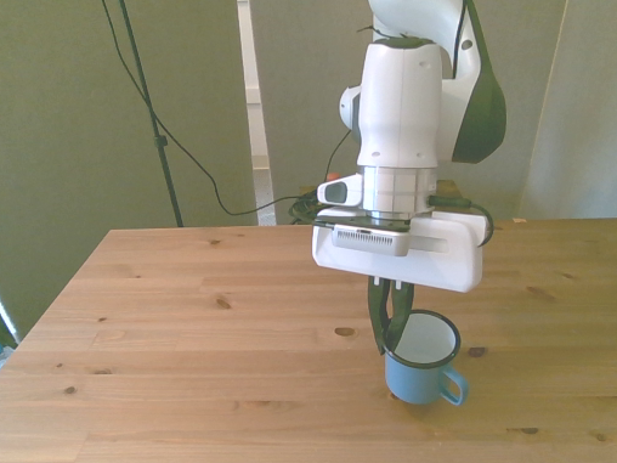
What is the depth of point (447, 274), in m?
0.496
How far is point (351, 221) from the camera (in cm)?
54.6
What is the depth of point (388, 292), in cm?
54.7
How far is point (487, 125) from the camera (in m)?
0.534
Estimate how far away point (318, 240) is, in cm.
57.4
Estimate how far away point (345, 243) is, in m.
0.557
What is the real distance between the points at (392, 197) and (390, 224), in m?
0.032
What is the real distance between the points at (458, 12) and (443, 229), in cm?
30.7
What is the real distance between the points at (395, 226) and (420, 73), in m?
0.152
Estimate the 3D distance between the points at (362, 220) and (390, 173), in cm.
7.4
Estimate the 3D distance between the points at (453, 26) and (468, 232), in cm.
30.2
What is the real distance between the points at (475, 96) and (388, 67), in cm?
13.2
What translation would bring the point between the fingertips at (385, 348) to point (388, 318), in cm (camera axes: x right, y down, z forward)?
0.0, -3.8, -2.2
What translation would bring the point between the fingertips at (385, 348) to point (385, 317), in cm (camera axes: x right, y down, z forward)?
-0.3, -3.9, -2.1
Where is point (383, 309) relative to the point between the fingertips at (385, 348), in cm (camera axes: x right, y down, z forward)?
-0.6, -4.9, -2.1
